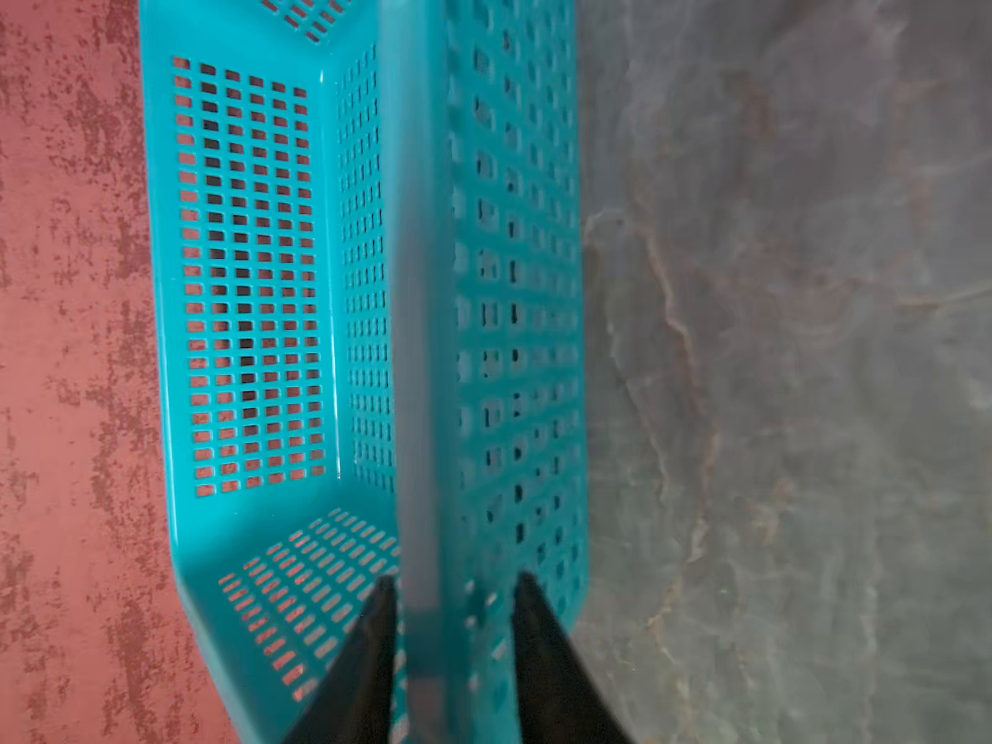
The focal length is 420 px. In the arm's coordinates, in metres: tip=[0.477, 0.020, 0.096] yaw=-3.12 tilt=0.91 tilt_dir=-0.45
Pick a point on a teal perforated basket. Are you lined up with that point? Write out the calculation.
Teal perforated basket: at (346, 429)
Going straight down, the gripper lands at: (630, 502)
Gap right in the picture ≈ -0.158 m
Gap up in the picture ≈ -0.001 m
Picture right, in the arm's axes = (cos(yaw), sin(yaw)) = (cos(-3.12), sin(-3.12)) = (-1.000, -0.022)
Picture up, in the arm's axes = (-sin(yaw), cos(yaw)) = (0.022, -1.000)
Move = gap right × picture right + gap up × picture up = -0.158 × (-1.000, -0.022) + (-0.001) × (0.022, -1.000) = (0.158, 0.004) m
Target = tip + move = (0.477, 0.020) + (0.158, 0.004) = (0.635, 0.024) m
Length of the move = √(0.158² + 0.004²) = 0.158 m
Lined up (within 0.02 m)? 0.158 ≥ 0.02, so no
